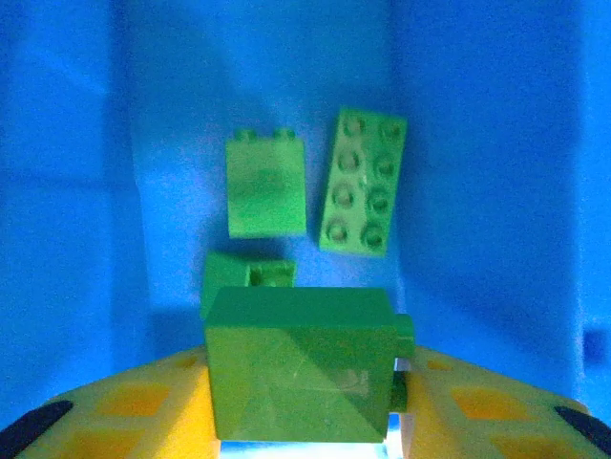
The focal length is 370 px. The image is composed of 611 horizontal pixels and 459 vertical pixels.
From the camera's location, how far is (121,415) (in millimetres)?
62

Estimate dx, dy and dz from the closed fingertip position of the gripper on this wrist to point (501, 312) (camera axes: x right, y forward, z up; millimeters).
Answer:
(58, 19, 9)

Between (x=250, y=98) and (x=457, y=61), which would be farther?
(x=250, y=98)

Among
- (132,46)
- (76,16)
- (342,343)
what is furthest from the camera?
(132,46)

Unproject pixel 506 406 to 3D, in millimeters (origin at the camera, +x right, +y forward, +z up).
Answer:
(36, 66, -32)

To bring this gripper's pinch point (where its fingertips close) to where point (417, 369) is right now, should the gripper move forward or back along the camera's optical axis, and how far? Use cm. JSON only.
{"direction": "back", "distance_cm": 1.8}

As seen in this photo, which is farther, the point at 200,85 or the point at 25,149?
the point at 200,85

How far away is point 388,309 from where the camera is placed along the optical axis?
0.257ft

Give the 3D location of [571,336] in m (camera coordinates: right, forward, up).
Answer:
(0.062, 0.086, -0.025)

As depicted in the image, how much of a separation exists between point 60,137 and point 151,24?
0.284 ft

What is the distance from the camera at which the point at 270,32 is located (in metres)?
0.177

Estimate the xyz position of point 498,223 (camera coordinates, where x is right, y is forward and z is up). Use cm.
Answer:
(5.8, 11.1, 0.2)

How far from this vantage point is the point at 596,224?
0.084m

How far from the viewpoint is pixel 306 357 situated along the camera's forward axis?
7.3cm

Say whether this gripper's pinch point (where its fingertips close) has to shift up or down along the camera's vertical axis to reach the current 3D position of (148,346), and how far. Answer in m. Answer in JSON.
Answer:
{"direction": "down", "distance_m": 0.021}

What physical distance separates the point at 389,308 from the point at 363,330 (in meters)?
0.010

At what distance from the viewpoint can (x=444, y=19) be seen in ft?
0.457

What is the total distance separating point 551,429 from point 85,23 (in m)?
0.176

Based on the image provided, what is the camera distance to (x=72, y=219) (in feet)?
0.391

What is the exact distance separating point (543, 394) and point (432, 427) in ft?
0.071

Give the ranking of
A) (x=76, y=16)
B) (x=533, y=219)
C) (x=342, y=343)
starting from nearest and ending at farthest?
(x=342, y=343), (x=533, y=219), (x=76, y=16)

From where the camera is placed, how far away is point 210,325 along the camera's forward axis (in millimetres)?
72

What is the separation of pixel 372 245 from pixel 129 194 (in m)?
0.112

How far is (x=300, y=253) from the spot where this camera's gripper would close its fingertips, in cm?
9.7

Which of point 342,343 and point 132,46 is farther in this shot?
point 132,46

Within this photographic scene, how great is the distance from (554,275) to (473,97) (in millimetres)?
64

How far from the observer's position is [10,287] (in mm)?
90
